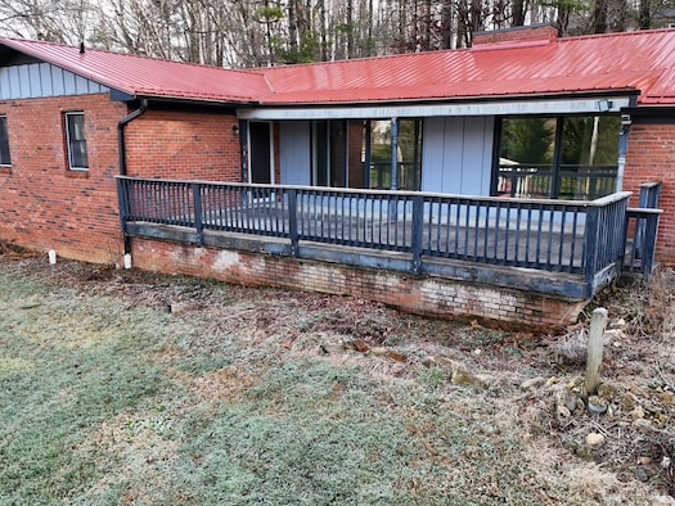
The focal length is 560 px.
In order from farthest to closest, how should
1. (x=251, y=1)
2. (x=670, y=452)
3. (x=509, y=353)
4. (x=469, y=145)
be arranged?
(x=251, y=1), (x=469, y=145), (x=509, y=353), (x=670, y=452)

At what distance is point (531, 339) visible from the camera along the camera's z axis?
6.41 meters

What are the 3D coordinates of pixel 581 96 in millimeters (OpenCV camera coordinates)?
(3607, -2306, 8407)

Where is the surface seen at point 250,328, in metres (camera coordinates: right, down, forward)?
(-1.09, 0.94, 6.93)

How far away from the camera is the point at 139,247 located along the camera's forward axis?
33.5 feet

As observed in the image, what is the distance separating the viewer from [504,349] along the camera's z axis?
615 cm

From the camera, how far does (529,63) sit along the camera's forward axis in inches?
435

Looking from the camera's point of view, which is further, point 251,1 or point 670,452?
point 251,1

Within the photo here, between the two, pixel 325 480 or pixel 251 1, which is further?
pixel 251 1

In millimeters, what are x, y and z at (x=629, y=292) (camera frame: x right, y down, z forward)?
(3520, 476, 6833)

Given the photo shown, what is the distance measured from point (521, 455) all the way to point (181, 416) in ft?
9.27

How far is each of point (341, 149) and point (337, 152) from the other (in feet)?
0.37

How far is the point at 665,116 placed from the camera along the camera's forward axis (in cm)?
836

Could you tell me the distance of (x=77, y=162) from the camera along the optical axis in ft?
36.0

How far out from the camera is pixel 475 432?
4.29 meters

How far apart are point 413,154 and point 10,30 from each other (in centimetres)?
2056

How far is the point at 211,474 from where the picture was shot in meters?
4.00

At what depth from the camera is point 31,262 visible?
11324mm

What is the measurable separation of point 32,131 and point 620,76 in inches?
430

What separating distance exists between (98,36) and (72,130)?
50.2 feet

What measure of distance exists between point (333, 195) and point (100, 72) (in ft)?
17.3

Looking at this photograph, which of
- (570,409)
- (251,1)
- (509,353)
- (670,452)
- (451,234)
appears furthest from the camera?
(251,1)
